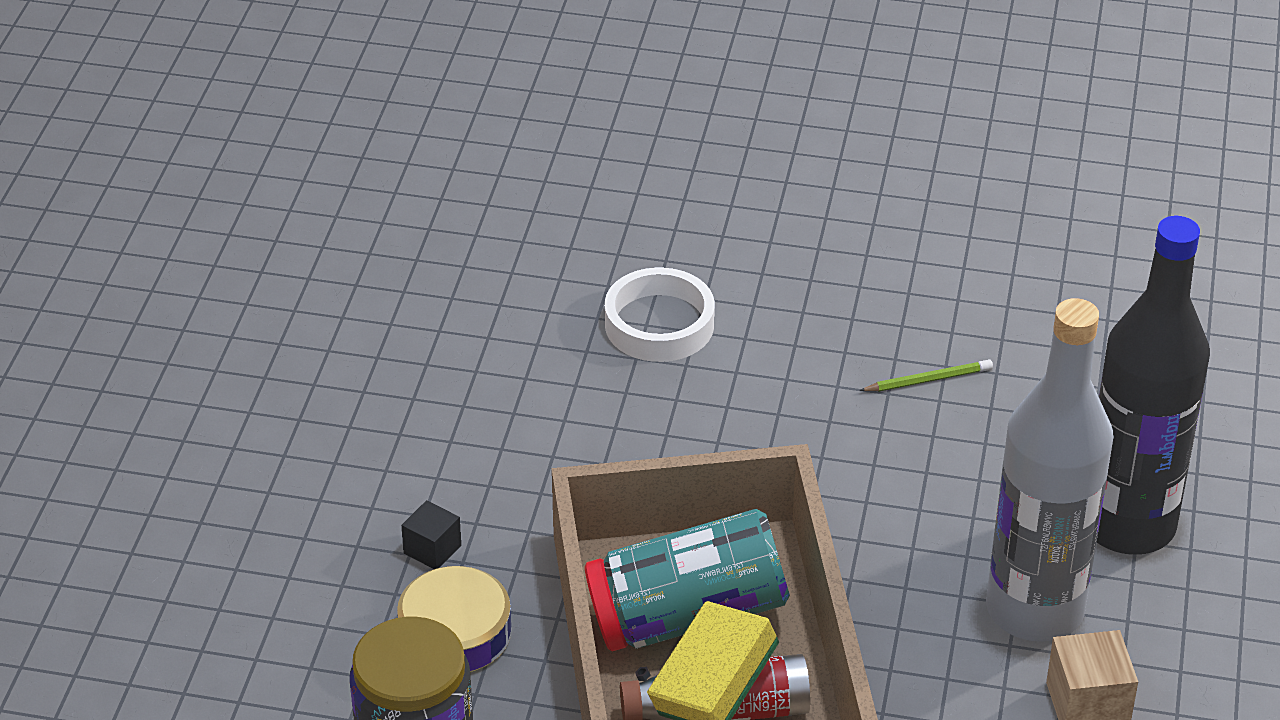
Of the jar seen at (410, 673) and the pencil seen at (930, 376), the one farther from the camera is the pencil.
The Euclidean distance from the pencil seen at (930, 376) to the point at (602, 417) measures 0.28 m.
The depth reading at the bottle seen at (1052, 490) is 2.01 m.
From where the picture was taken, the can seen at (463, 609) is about 2.10 m away.
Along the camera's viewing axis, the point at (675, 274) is 2.40 m out.
